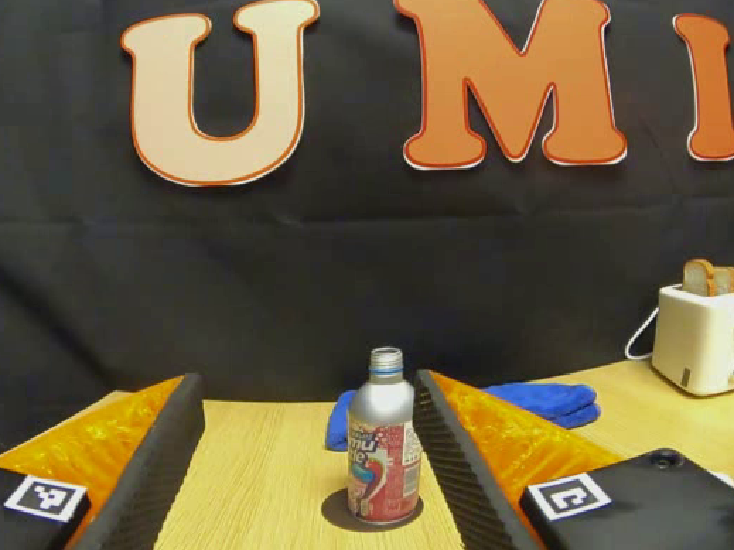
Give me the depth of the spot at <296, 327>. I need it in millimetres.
It's about 632 millimetres away.

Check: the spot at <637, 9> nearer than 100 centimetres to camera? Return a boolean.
True

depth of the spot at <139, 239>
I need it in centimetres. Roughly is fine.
The spot at <139, 239> sits about 59 centimetres away.

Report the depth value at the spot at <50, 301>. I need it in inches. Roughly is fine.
I'd estimate 23 inches.

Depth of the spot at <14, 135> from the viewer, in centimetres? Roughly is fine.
Close to 52 centimetres.

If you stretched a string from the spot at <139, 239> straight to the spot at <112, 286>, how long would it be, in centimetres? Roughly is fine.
Approximately 10 centimetres.

